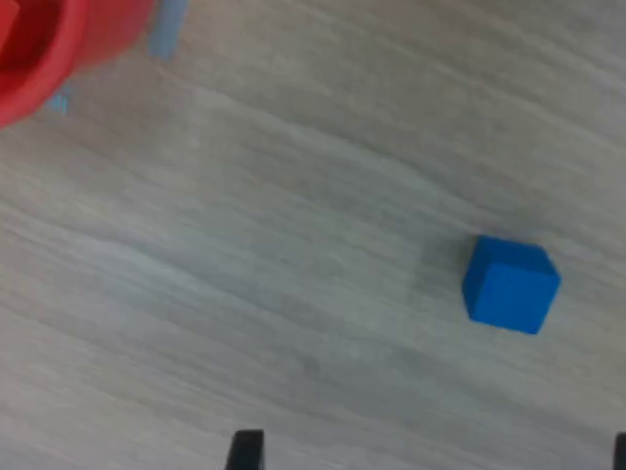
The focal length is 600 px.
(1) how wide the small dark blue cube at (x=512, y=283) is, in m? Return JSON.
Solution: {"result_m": 0.034}
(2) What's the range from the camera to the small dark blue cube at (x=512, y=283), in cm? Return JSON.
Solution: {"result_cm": 21.5}
